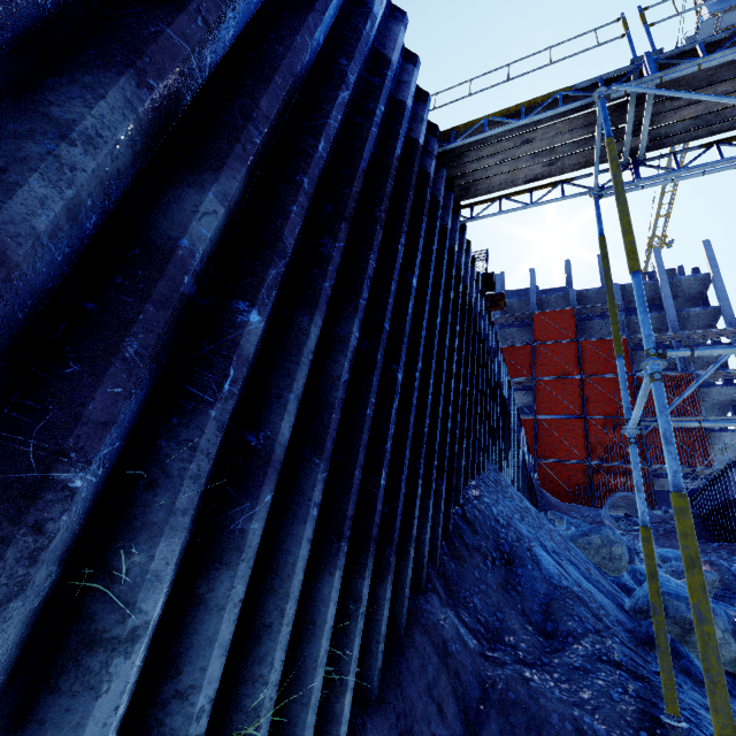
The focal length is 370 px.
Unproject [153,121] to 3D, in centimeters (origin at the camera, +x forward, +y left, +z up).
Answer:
(167, 98, 112)

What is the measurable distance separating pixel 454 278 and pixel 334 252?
14.3ft

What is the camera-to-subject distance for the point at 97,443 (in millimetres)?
1342

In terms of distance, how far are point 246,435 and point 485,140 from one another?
6258mm

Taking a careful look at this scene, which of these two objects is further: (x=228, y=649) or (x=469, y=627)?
(x=469, y=627)

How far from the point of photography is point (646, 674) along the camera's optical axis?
3852mm

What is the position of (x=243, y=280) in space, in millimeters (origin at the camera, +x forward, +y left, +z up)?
(2117, 718, 506)

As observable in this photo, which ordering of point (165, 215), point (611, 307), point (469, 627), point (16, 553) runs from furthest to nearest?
point (611, 307) → point (469, 627) → point (165, 215) → point (16, 553)

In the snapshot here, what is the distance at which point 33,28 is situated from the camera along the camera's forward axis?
53.5 inches

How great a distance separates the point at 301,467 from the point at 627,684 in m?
4.00

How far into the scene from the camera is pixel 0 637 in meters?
1.09

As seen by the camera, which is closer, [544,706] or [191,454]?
[191,454]

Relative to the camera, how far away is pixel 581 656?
3980mm

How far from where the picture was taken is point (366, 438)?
10.4ft

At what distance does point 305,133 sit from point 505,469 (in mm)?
10113

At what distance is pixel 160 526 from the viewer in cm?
155

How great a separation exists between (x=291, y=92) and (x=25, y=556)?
2.98m

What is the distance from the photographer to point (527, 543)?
564 cm

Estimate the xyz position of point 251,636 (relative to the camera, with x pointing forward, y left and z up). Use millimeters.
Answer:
(2072, 657, -1512)

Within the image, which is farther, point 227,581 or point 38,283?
point 227,581

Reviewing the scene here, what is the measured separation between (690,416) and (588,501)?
10.4 metres

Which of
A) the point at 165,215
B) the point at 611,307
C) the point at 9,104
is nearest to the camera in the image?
the point at 9,104

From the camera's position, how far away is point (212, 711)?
1865mm
